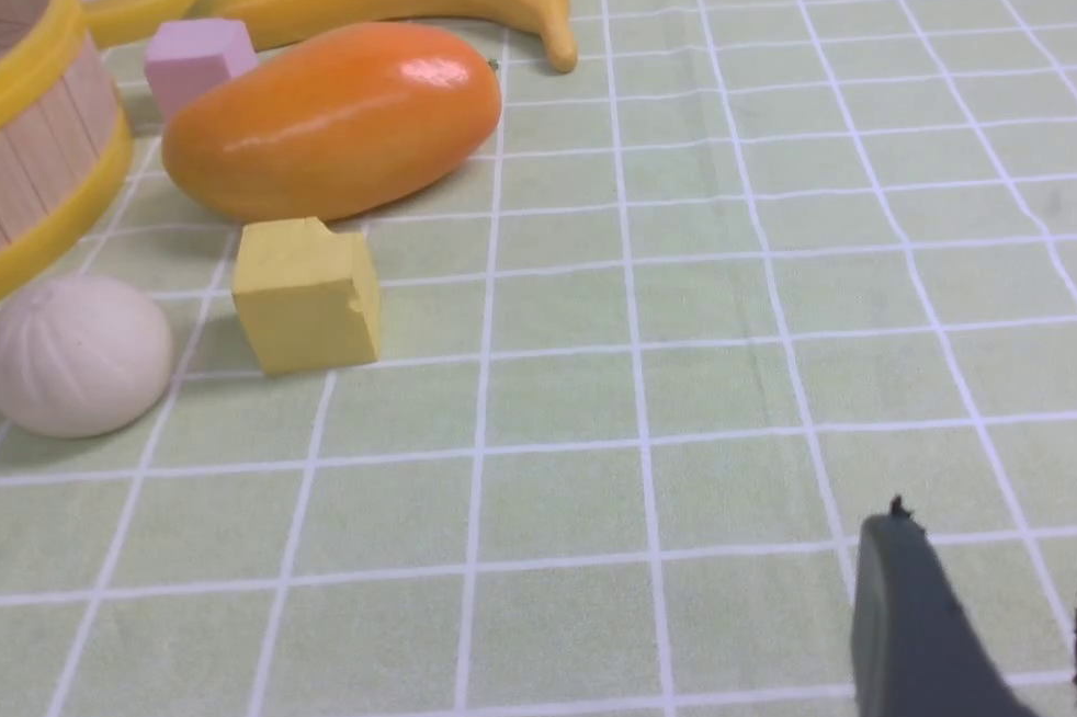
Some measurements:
Is a rightward sweep from the image centre the one that risks meeting the glossy orange mango?
no
Would turning the camera right reduce the error in centring the yellow foam cube at (x=306, y=289)?
no
Using clock directions with 12 straight ahead, is the yellow foam cube at (x=306, y=289) nearer 3 o'clock or 9 o'clock for someone behind the camera facing the same way?
9 o'clock
